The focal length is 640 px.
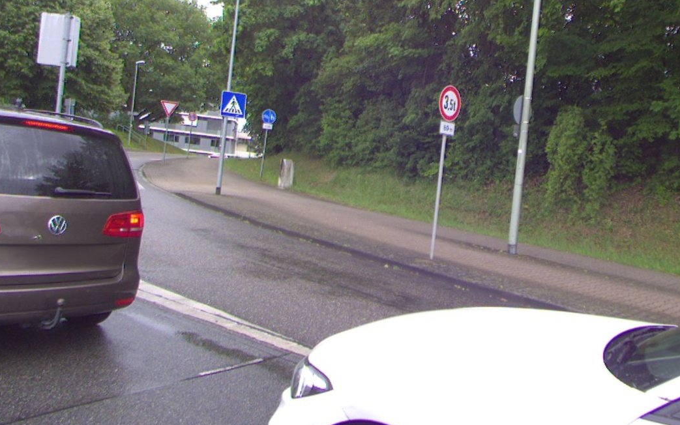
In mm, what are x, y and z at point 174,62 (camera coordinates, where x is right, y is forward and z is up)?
(-18283, 73539, 16186)

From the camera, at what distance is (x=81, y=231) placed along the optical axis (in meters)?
4.56

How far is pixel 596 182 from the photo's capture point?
699 inches

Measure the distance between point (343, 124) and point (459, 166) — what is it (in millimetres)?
8353

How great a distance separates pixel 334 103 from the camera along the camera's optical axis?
28.7 meters

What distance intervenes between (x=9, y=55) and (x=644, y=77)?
161 feet

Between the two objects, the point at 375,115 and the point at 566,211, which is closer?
the point at 566,211

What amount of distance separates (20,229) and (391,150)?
21.4 m

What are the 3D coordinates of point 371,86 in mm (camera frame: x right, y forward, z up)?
(1300, 25810, 4932)

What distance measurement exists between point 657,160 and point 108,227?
15.7 meters

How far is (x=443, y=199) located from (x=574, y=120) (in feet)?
17.6

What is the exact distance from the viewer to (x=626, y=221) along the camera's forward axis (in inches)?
628

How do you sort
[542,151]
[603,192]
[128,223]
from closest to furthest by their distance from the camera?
[128,223]
[603,192]
[542,151]

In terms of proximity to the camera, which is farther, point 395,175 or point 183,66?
point 183,66

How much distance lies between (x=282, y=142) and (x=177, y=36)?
38992 millimetres

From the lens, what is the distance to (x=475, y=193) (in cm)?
2025

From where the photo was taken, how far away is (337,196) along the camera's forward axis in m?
25.0

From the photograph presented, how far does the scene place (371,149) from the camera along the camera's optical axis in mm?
25630

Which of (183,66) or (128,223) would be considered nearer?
(128,223)

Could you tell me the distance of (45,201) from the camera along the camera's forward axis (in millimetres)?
4357

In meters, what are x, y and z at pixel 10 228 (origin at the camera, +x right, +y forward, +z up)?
(-2.00, 4.19, -0.08)

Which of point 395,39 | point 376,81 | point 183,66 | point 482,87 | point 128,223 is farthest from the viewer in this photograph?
point 183,66

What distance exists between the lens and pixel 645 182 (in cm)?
1704
